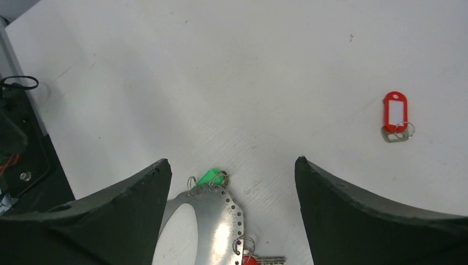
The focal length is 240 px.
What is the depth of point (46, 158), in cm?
34.1
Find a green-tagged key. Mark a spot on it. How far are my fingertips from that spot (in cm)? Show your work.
Where the fingertips would meet: at (232, 163), depth ≈ 14.9 cm
Green-tagged key: at (217, 176), depth ≈ 27.5 cm
Ahead = object depth - fingertip depth = 27.5 - 14.9 = 12.6 cm
Right of the fingertips ≈ -1.9 cm
Down from the fingertips ≈ 3.0 cm
Total distance = √(ahead² + right² + down²) = √(12.6² + (-1.9)² + 3.0²) = 13.1 cm
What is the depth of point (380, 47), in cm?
27.8
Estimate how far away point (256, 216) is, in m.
0.255
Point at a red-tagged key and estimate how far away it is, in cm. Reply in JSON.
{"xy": [395, 103], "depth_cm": 25.3}
